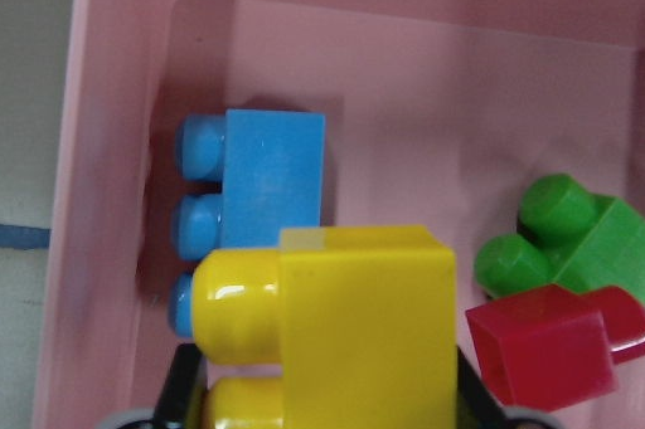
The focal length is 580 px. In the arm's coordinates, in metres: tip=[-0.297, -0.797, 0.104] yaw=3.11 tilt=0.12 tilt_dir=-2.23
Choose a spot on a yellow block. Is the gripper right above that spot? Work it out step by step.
Yellow block: at (349, 306)
Going straight down, the gripper lands at: (324, 367)
Error right in the image ≈ 0.001 m
Error up in the image ≈ 0.026 m
Image right, in the arm's axes = (cos(yaw), sin(yaw)) = (cos(3.11), sin(3.11)) = (-1.000, 0.032)
Image up, in the arm's axes = (-sin(yaw), cos(yaw)) = (-0.032, -1.000)
Move = error right × image right + error up × image up = 0.001 × (-1.000, 0.032) + 0.026 × (-0.032, -1.000) = (-0.002, -0.026) m
New position = tip + move = (-0.297, -0.797) + (-0.002, -0.026) = (-0.299, -0.823) m
Length of the move = √((-0.002)² + (-0.026)²) = 0.026 m
Lined up (within 0.02 m)? 0.026 ≥ 0.02, so no
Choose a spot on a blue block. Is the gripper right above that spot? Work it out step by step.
Blue block: at (263, 155)
Going straight down, the gripper lands at: (324, 367)
Error right in the image ≈ -0.013 m
Error up in the image ≈ 0.058 m
Image right, in the arm's axes = (cos(yaw), sin(yaw)) = (cos(3.11), sin(3.11)) = (-1.000, 0.032)
Image up, in the arm's axes = (-sin(yaw), cos(yaw)) = (-0.032, -1.000)
Move = error right × image right + error up × image up = -0.013 × (-1.000, 0.032) + 0.058 × (-0.032, -1.000) = (0.011, -0.058) m
New position = tip + move = (-0.297, -0.797) + (0.011, -0.058) = (-0.286, -0.855) m
Length of the move = √(0.011² + (-0.058)²) = 0.059 m
Lined up (within 0.02 m)? 0.059 ≥ 0.02, so no
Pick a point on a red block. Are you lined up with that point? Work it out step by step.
Red block: at (548, 344)
Going straight down, the gripper lands at: (324, 367)
Error right in the image ≈ 0.083 m
Error up in the image ≈ -0.009 m (measured in the arm's xy plane; from this camera angle, the point appears above the landing spot)
Image right, in the arm's axes = (cos(yaw), sin(yaw)) = (cos(3.11), sin(3.11)) = (-1.000, 0.032)
Image up, in the arm's axes = (-sin(yaw), cos(yaw)) = (-0.032, -1.000)
Move = error right × image right + error up × image up = 0.083 × (-1.000, 0.032) + (-0.009) × (-0.032, -1.000) = (-0.083, 0.012) m
New position = tip + move = (-0.297, -0.797) + (-0.083, 0.012) = (-0.380, -0.785) m
Length of the move = √((-0.083)² + 0.012²) = 0.084 m
Lined up (within 0.02 m)? 0.084 ≥ 0.02, so no
